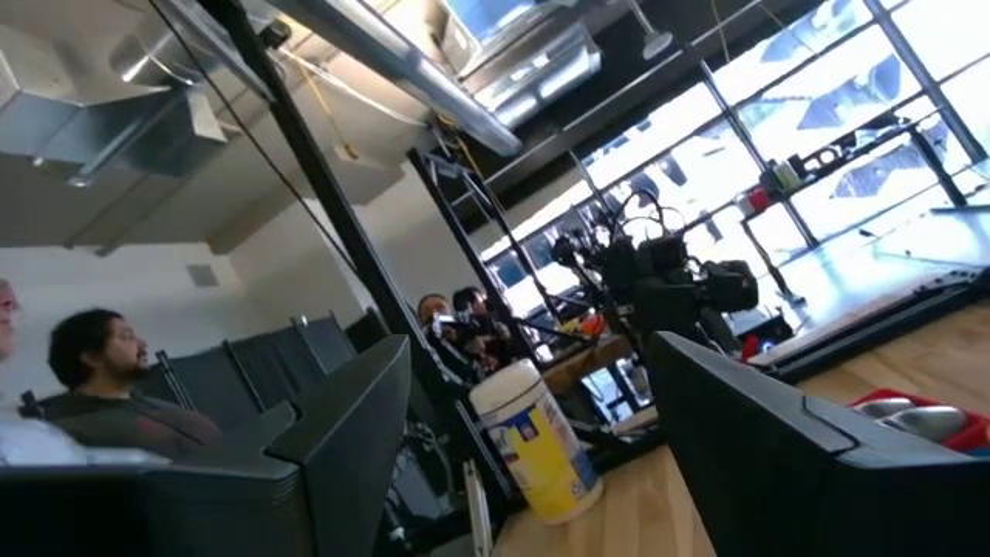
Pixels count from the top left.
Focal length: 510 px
(1) need width of the white-lidded container
Use cm. Leave out the unit.
Solution: 10.1
(2) I want to know how far the white-lidded container is from the camera. Use cm. Leave out the unit.
Solution: 68.6
(3) The length of the white-lidded container is what (cm)? Leave out the unit.
Solution: 21.7
